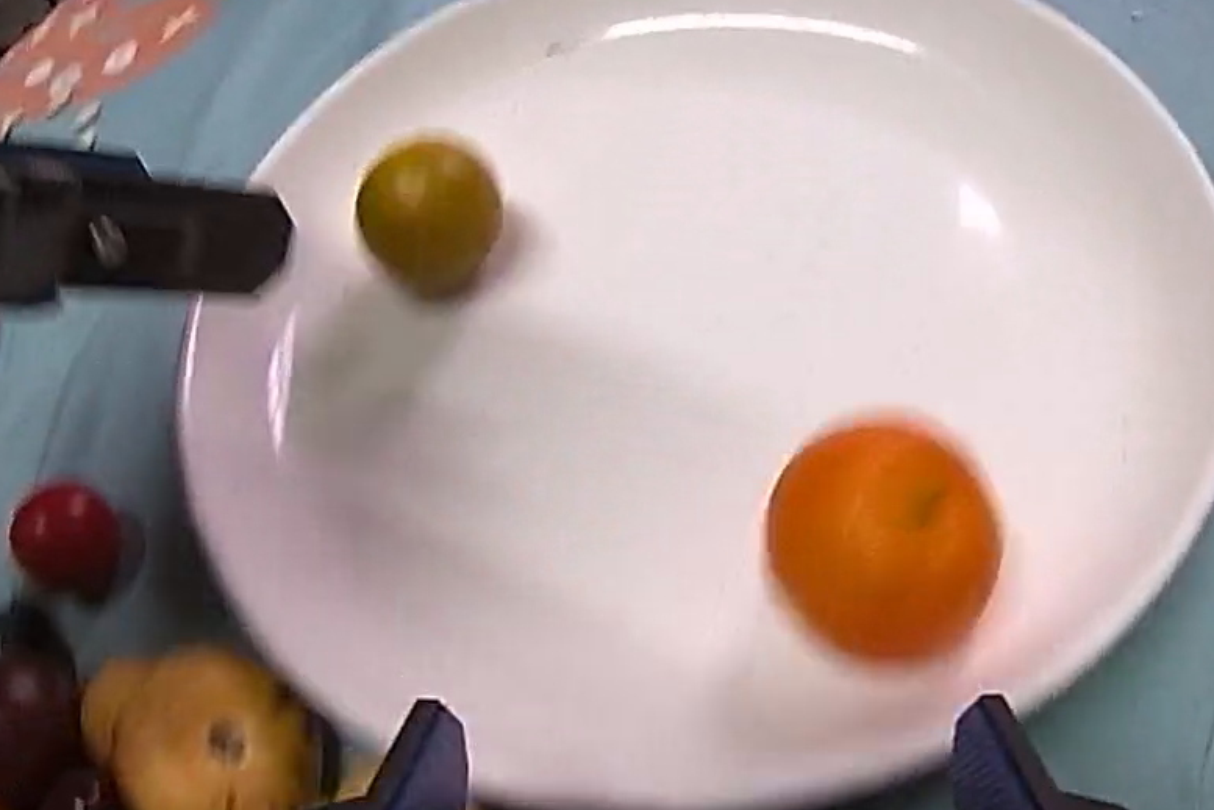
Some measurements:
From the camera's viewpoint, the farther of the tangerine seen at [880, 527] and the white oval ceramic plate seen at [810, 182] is the white oval ceramic plate.
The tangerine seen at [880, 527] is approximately 1.7 inches in width.
